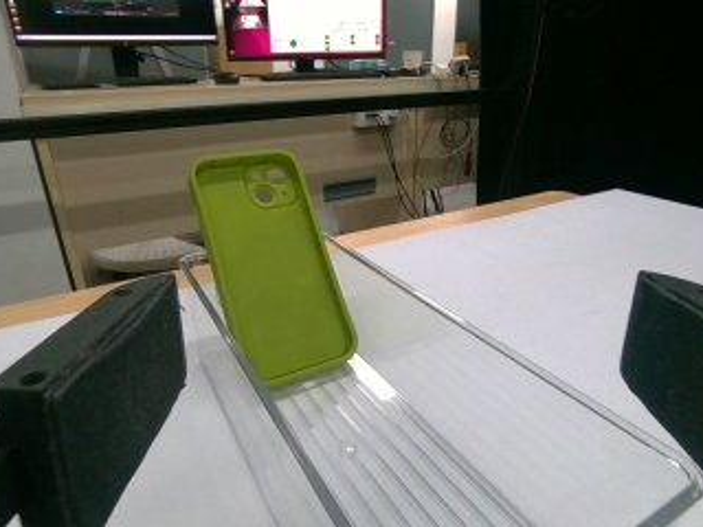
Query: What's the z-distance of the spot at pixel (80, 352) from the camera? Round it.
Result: About 6 cm
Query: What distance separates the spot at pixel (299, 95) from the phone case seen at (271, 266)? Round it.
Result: About 124 cm
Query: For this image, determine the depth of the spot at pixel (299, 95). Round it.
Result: About 144 cm
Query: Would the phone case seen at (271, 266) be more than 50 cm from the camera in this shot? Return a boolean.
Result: False
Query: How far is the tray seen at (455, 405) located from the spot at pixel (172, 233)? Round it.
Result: About 136 cm
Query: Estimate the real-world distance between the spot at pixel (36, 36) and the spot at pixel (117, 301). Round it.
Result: About 178 cm
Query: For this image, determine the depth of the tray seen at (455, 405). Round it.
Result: About 24 cm
